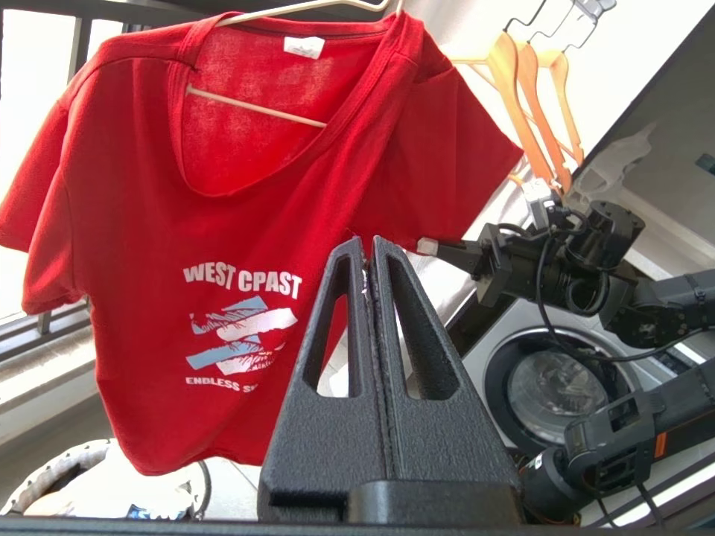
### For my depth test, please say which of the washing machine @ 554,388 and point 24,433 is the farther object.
washing machine @ 554,388

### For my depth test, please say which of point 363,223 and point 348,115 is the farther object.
point 363,223

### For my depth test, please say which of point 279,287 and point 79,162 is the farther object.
point 279,287

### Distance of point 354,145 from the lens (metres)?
0.424

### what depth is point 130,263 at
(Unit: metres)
0.459

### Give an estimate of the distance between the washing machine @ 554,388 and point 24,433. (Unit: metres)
1.461

